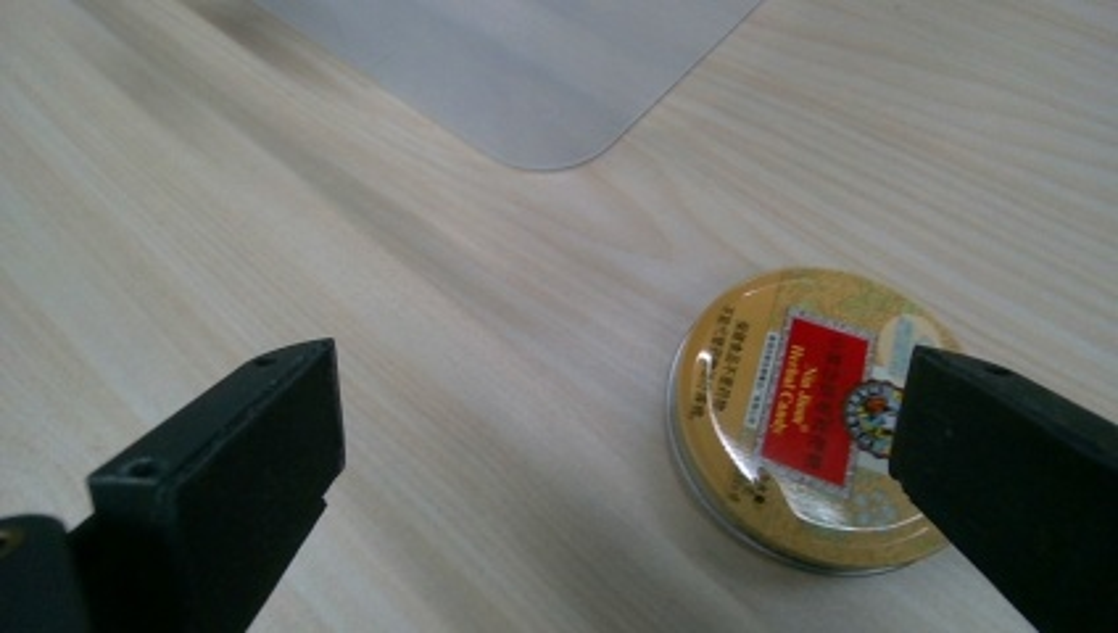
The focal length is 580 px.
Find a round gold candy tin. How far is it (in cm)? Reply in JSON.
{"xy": [789, 370], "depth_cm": 13.1}
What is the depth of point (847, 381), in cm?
13.0
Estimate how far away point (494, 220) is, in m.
0.180
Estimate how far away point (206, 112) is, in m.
0.205
